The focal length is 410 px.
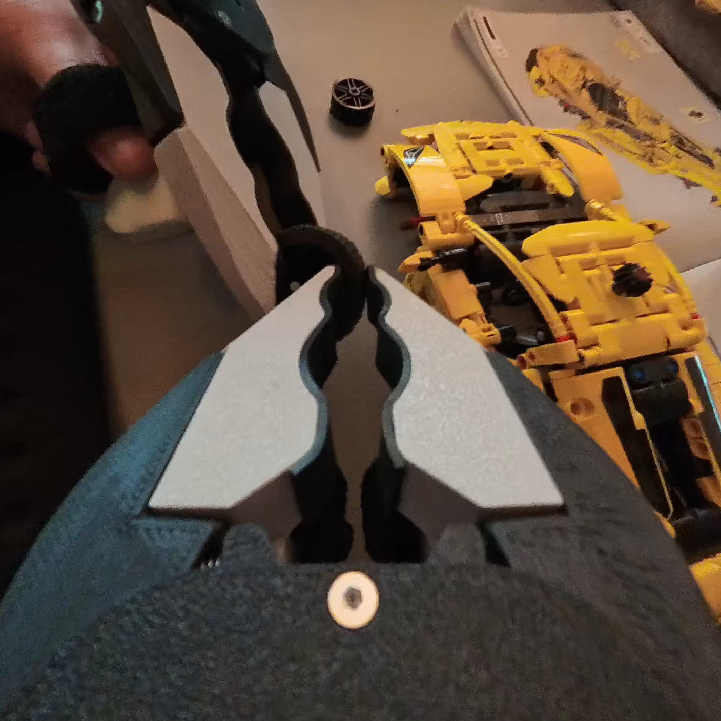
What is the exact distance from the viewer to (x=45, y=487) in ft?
0.508

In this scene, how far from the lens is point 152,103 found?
111mm

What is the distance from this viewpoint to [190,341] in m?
0.200

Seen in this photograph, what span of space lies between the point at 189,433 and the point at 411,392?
0.043 metres

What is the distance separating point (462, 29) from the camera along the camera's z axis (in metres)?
0.312

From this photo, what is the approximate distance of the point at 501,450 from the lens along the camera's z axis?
0.245ft

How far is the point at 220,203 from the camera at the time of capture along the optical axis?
0.120 m

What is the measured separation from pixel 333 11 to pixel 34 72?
26.1cm

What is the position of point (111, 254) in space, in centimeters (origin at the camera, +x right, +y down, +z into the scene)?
(-12.7, -5.5, 20.7)

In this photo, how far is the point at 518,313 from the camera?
0.687 feet

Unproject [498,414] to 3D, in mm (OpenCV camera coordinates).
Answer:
(27, 10, 81)

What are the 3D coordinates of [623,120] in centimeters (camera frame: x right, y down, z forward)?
(20.7, -19.0, 30.4)

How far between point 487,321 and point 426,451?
130 millimetres

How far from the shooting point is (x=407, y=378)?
0.089 m

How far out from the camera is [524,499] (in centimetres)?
6.7

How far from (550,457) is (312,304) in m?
0.067

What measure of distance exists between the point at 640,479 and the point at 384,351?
114mm

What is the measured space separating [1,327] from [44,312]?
1.6 cm
